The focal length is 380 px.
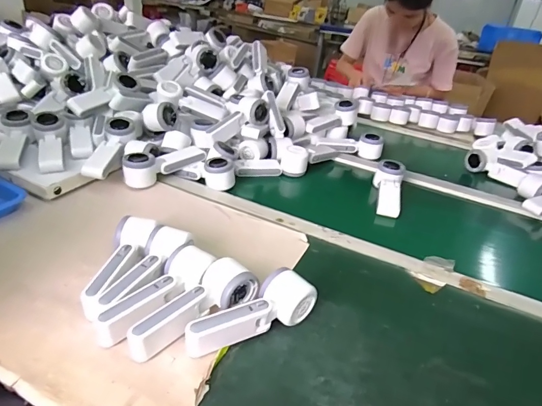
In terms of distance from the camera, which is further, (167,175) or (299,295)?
(167,175)

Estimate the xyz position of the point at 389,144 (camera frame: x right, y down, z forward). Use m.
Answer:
(0.416, -0.207, 1.347)

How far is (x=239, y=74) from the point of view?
1.021m

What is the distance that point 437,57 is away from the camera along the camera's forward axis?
5.157 feet

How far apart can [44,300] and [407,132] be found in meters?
1.137

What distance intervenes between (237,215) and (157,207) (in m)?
0.143

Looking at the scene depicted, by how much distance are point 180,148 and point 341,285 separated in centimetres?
46.1

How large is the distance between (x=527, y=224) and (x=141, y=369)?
823 mm

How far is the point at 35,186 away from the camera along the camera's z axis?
0.668 meters

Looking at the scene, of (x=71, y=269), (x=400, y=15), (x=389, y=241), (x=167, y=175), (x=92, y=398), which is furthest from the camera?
(x=389, y=241)

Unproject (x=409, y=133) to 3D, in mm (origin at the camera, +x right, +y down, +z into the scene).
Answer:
(461, -231, 1275)

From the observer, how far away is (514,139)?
100.4 centimetres

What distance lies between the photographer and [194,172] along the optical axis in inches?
30.95

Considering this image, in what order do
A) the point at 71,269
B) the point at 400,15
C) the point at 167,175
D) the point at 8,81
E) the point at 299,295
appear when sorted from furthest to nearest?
1. the point at 400,15
2. the point at 8,81
3. the point at 167,175
4. the point at 71,269
5. the point at 299,295

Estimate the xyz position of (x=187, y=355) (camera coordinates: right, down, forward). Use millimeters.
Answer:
(-95, 174, 437)

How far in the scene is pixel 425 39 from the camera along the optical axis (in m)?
1.544

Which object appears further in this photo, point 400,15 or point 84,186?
point 400,15

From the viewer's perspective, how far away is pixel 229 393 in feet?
1.325

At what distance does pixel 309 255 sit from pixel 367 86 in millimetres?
1065

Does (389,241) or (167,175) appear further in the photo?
(389,241)

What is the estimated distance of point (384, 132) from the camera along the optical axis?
1.287m

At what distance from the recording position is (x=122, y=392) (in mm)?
393

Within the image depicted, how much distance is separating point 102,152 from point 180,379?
482 mm
